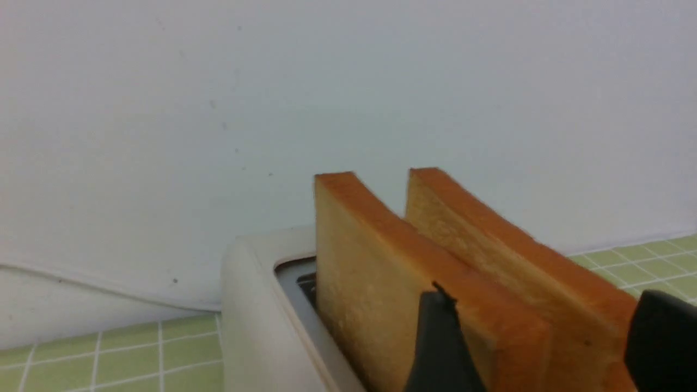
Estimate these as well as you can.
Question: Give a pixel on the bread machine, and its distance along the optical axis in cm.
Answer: (256,310), 22 centimeters

